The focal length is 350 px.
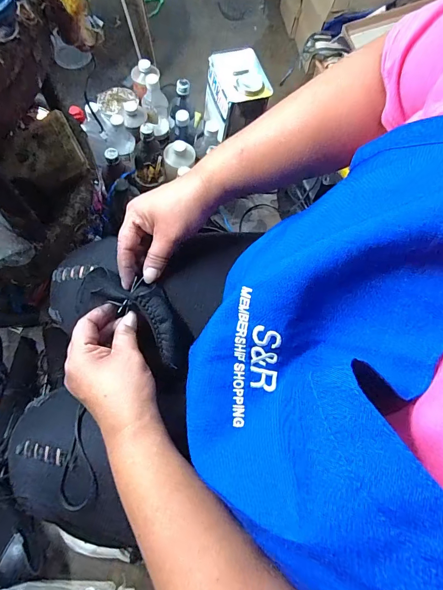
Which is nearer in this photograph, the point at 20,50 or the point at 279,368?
the point at 279,368

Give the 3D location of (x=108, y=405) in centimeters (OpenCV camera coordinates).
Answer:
(-9.1, 8.6, 28.1)

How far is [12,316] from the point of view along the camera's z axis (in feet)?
2.31

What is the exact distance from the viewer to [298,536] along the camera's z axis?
0.613 ft

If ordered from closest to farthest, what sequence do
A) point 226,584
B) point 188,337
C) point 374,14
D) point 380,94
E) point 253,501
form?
point 253,501 → point 226,584 → point 380,94 → point 188,337 → point 374,14

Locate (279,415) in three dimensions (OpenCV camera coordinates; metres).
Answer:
(0.032, 0.068, 0.213)

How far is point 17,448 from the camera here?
331 mm

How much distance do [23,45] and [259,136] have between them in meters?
0.25

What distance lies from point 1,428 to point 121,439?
50.6 cm

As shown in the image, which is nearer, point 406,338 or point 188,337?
point 406,338

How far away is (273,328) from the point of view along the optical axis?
204 mm

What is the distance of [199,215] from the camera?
1.078 feet

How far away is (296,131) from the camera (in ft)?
0.98

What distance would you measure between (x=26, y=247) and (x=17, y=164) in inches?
6.64

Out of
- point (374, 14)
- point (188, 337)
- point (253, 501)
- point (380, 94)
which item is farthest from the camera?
point (374, 14)

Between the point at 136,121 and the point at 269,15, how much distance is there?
2.392 ft

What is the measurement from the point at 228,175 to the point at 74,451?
11.45 inches

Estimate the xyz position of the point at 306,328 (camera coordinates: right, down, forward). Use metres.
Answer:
(0.046, 0.017, 0.203)

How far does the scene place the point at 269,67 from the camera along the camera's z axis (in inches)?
42.35

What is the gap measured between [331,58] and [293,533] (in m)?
1.05

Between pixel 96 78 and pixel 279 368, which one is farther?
pixel 96 78

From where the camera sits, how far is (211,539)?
0.24 meters

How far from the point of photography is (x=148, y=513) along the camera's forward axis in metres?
0.25
